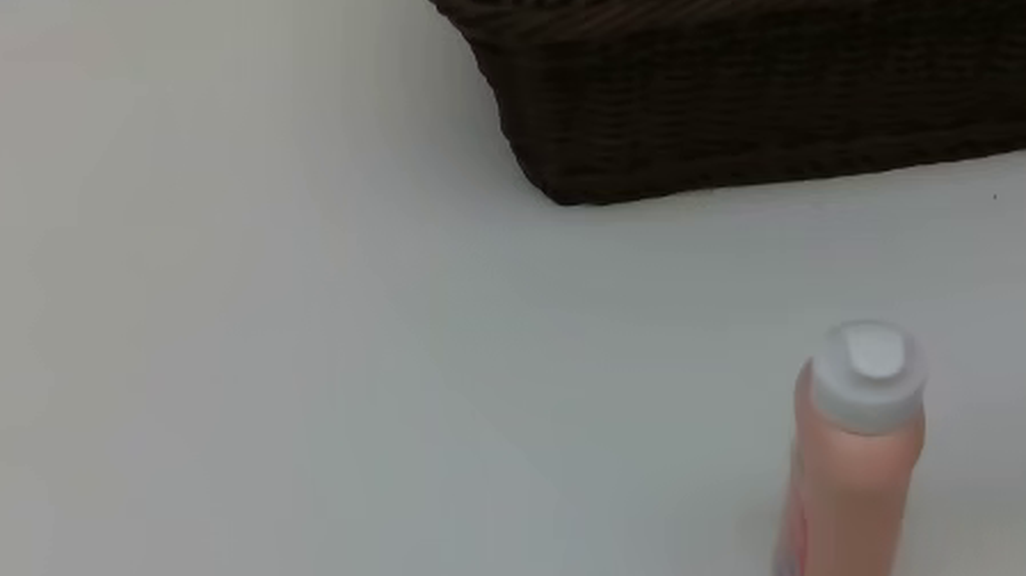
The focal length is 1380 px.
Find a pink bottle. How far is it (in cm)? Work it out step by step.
Pixel: (855, 396)
Edges: (791, 479), (905, 494)
Size in the image = √((905 − 791)² + (494 − 479)²) = 115 px
Real size ≈ 3.0 cm
Depth = focal length × real size / size in the image = 1380 × 3.0 / 115 = 36.0 cm
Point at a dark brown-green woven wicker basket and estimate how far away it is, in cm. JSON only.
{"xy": [659, 65], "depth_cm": 50.4}
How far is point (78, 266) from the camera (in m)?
0.552
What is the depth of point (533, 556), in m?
0.452
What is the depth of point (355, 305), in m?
0.533
